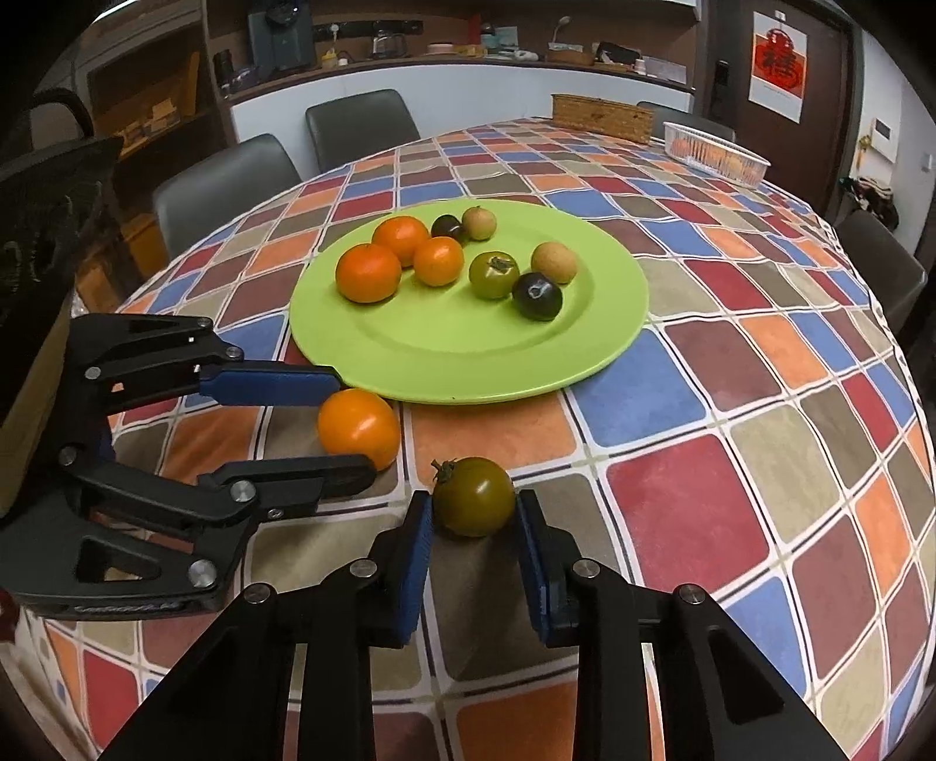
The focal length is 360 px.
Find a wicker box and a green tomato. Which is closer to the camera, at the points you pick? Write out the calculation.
Wicker box: pixel (602, 117), depth ≈ 63.9 cm
Green tomato: pixel (474, 497), depth ≈ 11.0 cm
Compare the depths: 11.0 < 63.9
Closer to the camera: green tomato
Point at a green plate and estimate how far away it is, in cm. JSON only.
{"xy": [468, 363], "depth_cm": 16.4}
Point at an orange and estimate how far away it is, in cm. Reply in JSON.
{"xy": [358, 428], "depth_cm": 13.0}
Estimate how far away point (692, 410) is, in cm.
15.9
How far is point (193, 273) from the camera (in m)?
0.304
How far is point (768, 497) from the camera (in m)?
0.126
